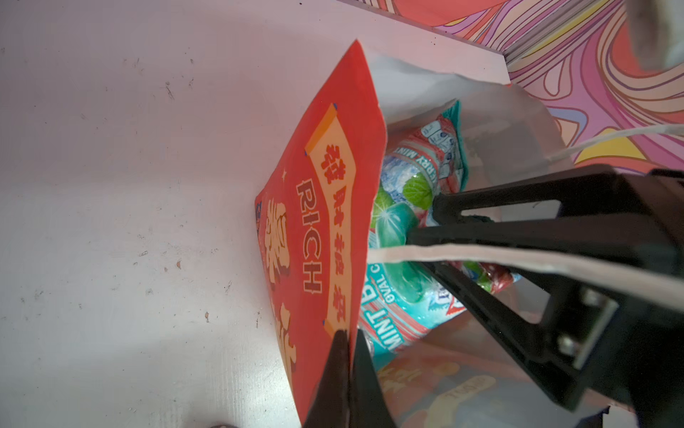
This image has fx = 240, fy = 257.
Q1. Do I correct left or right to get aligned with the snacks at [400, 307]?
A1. right

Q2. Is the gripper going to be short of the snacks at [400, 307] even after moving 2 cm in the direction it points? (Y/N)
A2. Y

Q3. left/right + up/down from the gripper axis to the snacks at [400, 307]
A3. right by 3.4 cm, down by 2.3 cm

